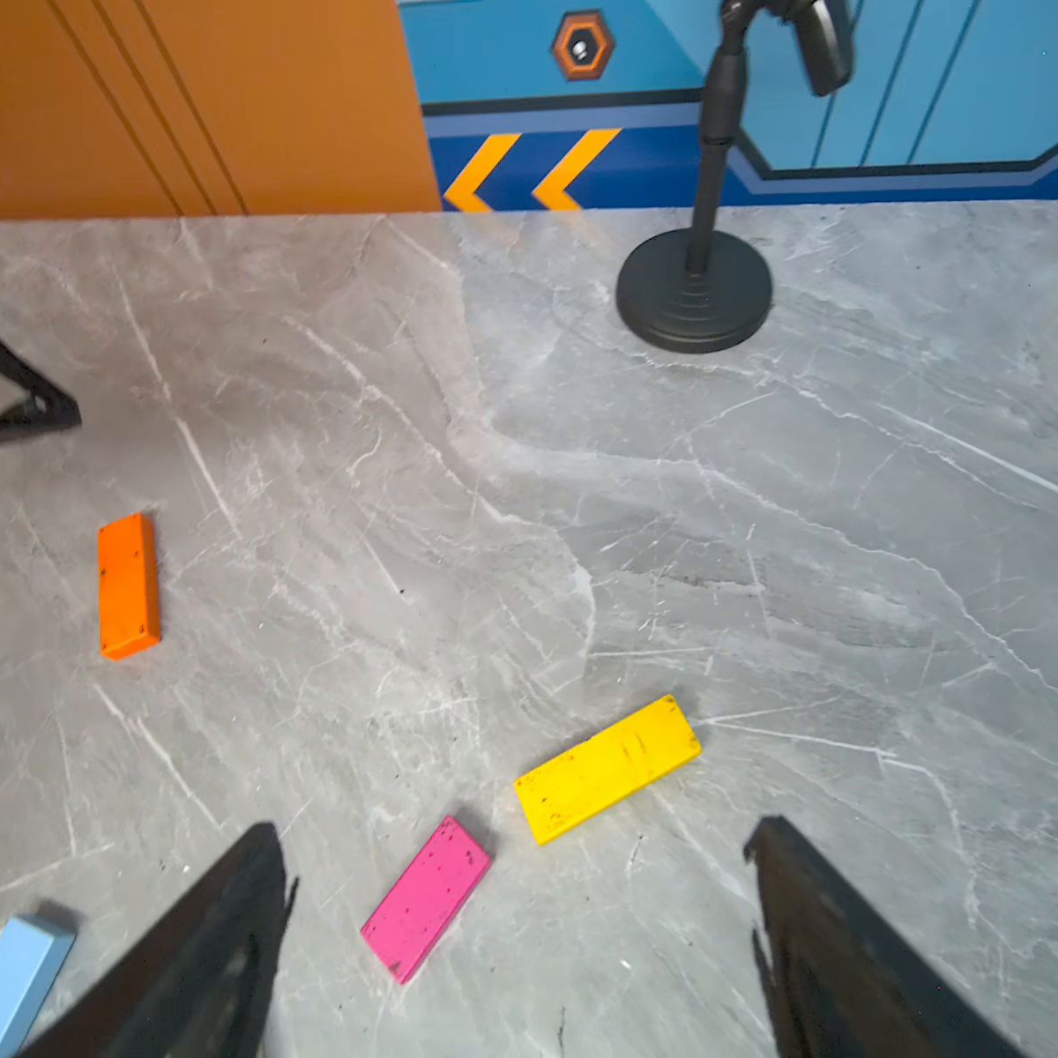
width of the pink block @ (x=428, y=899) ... 3.0 centimeters.
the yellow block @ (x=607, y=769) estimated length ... 9.0 centimeters.
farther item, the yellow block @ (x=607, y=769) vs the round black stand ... The round black stand.
